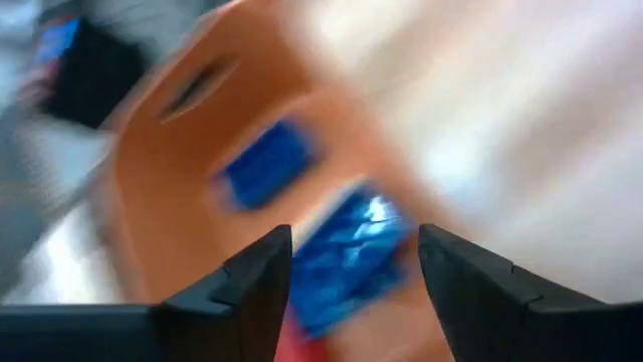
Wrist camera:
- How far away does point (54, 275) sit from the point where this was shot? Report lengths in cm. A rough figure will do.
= 33
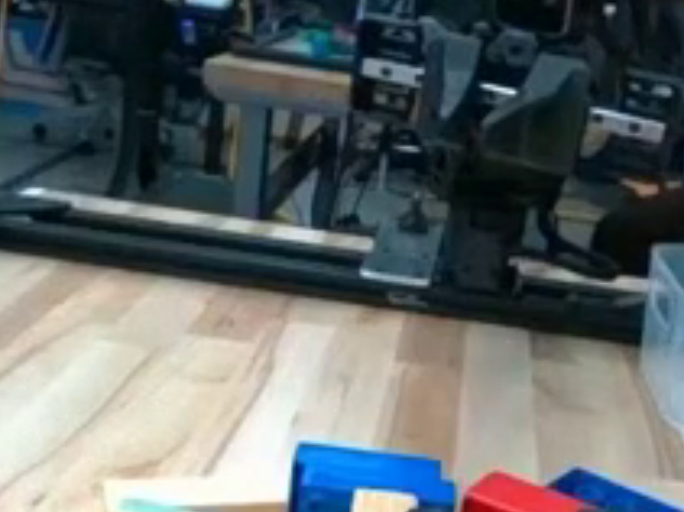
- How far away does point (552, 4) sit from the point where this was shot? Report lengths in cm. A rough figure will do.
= 52
